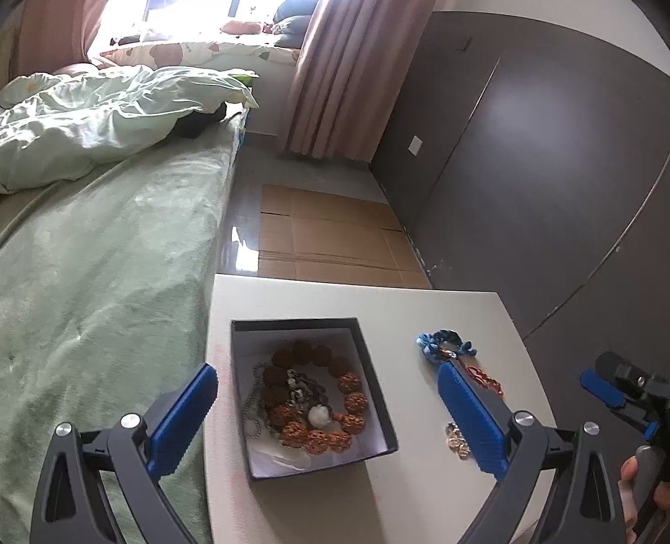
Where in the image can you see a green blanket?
[80,267]

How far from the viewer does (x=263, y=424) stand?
0.191m

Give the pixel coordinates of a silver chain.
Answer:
[252, 402]

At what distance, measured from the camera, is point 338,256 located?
1074 mm

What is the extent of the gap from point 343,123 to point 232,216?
0.863 meters

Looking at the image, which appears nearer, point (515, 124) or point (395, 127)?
point (515, 124)

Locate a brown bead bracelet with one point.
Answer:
(348, 382)

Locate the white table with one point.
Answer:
(418, 303)

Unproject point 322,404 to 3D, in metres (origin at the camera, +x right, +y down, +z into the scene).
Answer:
(-0.009, 0.107, 0.206)

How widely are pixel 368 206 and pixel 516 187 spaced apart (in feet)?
2.652

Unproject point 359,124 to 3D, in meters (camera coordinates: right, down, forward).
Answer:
(0.149, -0.867, 1.459)

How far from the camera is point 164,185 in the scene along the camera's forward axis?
380mm

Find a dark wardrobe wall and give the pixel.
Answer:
(531,176)

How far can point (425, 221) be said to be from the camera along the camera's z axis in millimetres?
1194

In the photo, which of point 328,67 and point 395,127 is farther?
point 395,127

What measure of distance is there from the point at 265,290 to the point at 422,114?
133.8 cm

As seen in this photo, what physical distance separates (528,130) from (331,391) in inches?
37.37

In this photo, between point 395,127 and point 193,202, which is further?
point 395,127

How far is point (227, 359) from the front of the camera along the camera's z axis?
0.752ft

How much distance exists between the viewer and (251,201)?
1167mm

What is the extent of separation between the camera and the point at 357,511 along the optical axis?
165 millimetres

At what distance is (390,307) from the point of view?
1.117ft
